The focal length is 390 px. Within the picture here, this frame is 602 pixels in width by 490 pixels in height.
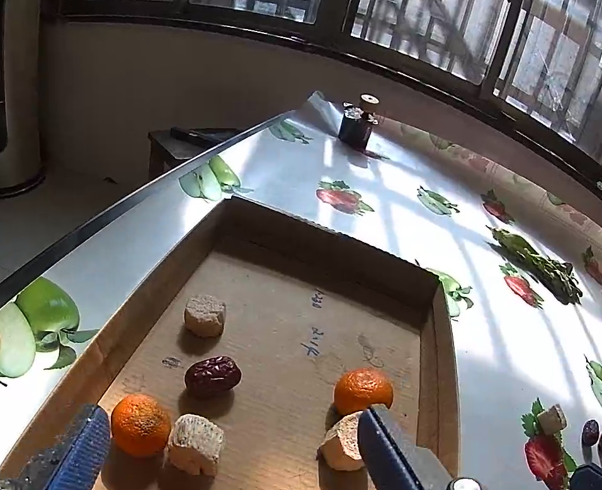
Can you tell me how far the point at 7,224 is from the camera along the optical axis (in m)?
1.33

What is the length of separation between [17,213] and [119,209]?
60.95 inches

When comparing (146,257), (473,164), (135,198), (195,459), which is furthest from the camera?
(473,164)

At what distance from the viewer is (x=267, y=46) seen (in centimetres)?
126.7

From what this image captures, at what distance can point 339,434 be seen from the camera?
7.35 inches

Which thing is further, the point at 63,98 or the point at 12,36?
the point at 63,98

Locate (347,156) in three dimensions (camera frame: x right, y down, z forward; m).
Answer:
(0.080, -0.146, 0.628)

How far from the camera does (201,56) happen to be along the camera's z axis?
1334 millimetres

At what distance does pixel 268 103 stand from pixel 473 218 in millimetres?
996

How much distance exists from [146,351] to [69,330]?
0.05 meters

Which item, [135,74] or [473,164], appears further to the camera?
[135,74]

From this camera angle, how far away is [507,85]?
121.9cm

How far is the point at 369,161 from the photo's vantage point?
64.3 centimetres

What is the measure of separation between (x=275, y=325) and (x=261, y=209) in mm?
109

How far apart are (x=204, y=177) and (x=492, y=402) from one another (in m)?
0.34

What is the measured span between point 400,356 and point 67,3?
2062mm

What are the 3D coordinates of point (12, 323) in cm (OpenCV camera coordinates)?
(-17.3, 4.2, 18.2)

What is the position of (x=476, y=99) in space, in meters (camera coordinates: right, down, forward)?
(0.660, -0.549, 1.261)

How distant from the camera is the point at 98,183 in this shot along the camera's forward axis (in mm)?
1740

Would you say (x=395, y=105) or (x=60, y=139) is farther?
(x=60, y=139)

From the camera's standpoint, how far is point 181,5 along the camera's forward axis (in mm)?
1360

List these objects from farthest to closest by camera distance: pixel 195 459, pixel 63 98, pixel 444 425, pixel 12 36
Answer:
1. pixel 63 98
2. pixel 12 36
3. pixel 444 425
4. pixel 195 459

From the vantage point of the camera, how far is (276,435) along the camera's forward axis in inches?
7.79
